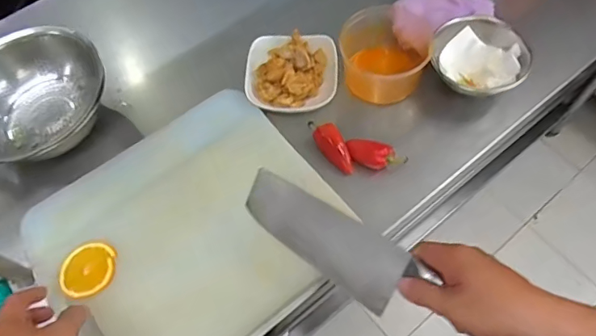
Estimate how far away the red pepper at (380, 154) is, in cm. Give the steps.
Edge pixels: (345, 145), (407, 160)
Actual size ≈ 9.8 cm
Size in the image = √((407 − 345)² + (160 − 145)²) = 64 px
Focal length ≈ 460 px
Depth = focal length × actual size ÷ size in the image = 460 × 9.8 ÷ 64 = 70.4 cm
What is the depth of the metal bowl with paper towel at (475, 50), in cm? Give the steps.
Edge pixels: (429, 55), (532, 55)
Actual size ≈ 16.6 cm
Size in the image = 532 − 429 = 103 px
Depth = focal length × actual size ÷ size in the image = 460 × 16.6 ÷ 103 = 74.1 cm
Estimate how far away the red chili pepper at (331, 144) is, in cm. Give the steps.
Edge pixels: (321, 124), (348, 175)
Actual size ≈ 8.8 cm
Size in the image = √((348 − 321)² + (175 − 124)²) = 58 px
Depth = focal length × actual size ÷ size in the image = 460 × 8.8 ÷ 58 = 69.8 cm
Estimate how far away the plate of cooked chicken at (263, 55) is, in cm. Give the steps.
Edge pixels: (245, 74), (338, 74)
Actual size ≈ 15.4 cm
Size in the image = 338 − 245 = 93 px
Depth = focal length × actual size ÷ size in the image = 460 × 15.4 ÷ 93 = 76.2 cm
